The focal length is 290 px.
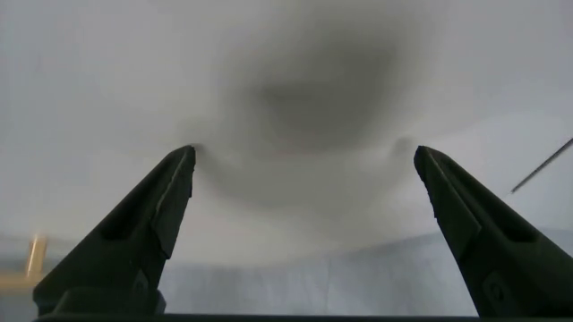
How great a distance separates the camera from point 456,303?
1.862 ft

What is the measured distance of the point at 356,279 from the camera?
2.149 feet

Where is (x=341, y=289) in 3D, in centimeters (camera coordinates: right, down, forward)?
(12.8, 29.3, 66.2)

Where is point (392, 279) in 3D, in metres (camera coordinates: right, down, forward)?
(0.231, 0.256, 0.626)

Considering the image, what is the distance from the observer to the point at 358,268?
2.164ft

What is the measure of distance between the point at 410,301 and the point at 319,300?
0.20 meters

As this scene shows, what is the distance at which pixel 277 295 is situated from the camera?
0.72 meters

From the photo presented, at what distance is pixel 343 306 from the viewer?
25.60 inches

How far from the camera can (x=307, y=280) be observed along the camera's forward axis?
27.53 inches

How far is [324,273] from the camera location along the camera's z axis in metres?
0.69

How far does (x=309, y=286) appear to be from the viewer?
0.69 m

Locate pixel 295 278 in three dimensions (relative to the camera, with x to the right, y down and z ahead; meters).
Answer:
(0.024, 0.288, 0.710)

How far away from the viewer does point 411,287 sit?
60.7 cm
